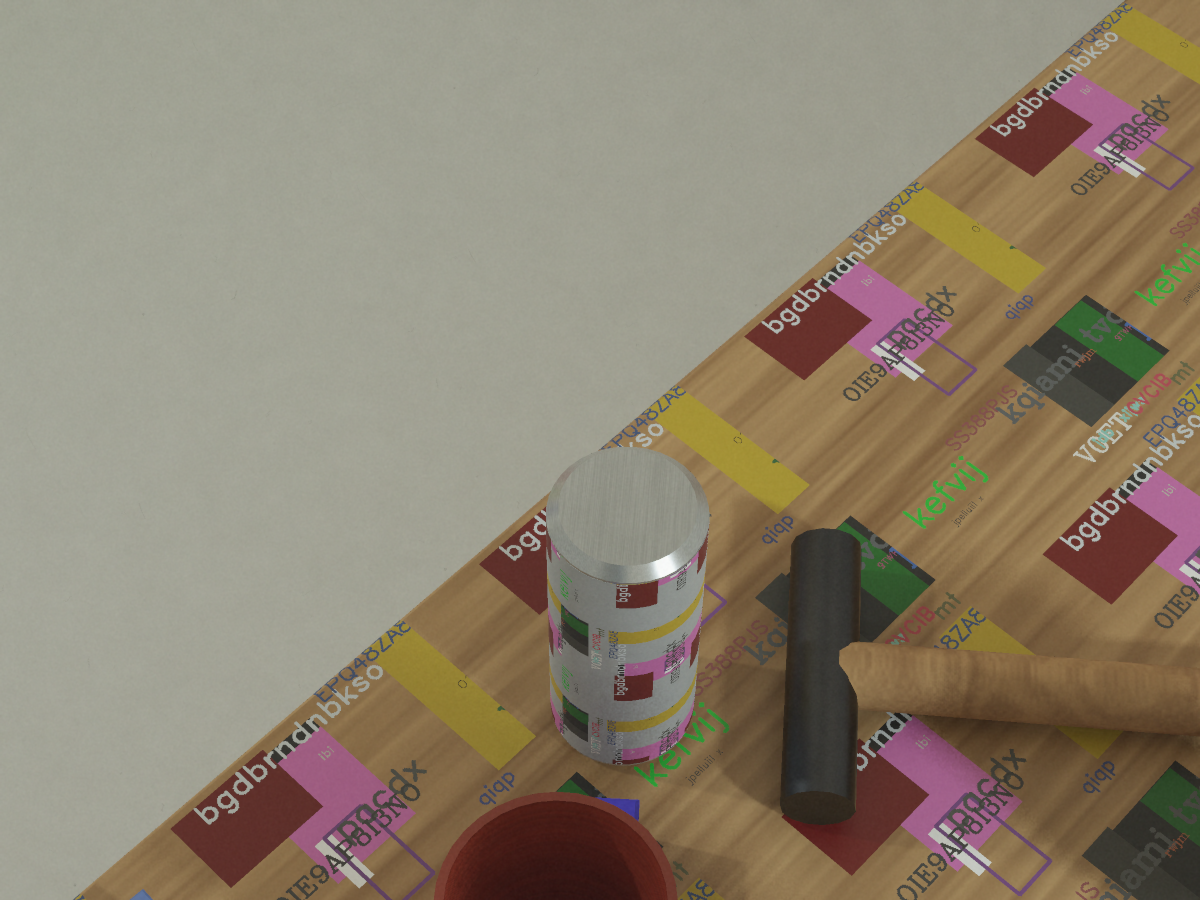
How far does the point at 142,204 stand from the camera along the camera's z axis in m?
2.105

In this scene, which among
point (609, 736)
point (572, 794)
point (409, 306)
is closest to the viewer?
point (572, 794)

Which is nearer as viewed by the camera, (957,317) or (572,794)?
(572,794)

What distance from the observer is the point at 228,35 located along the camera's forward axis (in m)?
2.235

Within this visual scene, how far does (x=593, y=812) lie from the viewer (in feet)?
2.262

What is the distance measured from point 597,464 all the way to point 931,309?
0.260 m

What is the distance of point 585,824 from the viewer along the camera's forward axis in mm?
696

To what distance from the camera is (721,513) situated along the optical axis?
34.50 inches

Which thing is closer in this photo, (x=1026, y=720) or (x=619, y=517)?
(x=619, y=517)

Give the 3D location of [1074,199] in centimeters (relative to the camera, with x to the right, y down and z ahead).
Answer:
(20.7, -10.9, 97.2)

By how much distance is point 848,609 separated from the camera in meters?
0.824

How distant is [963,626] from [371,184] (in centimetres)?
136.1

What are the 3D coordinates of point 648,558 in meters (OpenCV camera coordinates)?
(0.015, 0.034, 0.706)

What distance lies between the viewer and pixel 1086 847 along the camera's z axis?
795mm

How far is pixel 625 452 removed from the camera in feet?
2.393

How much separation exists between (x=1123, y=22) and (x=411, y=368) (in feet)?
3.453

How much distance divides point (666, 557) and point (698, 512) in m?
0.020
